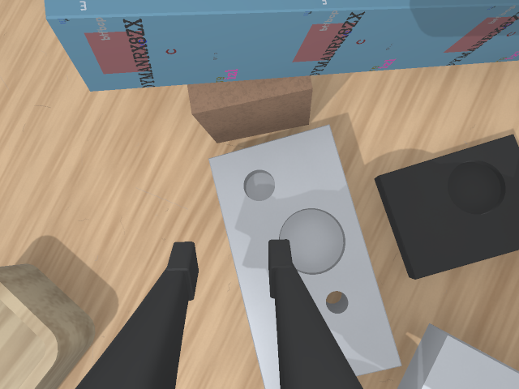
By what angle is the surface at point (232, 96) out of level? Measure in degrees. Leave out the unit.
0
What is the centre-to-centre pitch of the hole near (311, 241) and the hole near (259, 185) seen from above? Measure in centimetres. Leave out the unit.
4
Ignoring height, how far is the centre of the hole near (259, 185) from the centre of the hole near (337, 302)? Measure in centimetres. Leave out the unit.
7
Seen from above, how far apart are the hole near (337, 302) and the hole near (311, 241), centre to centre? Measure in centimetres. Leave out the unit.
3
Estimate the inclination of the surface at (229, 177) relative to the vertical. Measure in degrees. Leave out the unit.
90
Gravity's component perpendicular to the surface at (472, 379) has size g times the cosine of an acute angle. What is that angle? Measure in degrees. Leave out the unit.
0
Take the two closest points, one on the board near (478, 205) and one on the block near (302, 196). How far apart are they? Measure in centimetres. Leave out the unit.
2
